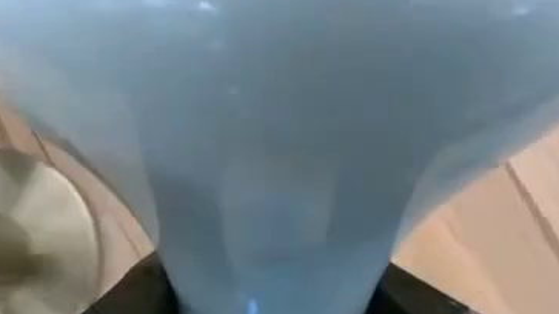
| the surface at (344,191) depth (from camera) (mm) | 62 |
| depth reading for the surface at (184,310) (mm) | 81 |
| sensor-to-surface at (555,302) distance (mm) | 251 |
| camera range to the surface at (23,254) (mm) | 202 |
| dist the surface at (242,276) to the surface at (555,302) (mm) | 232 |
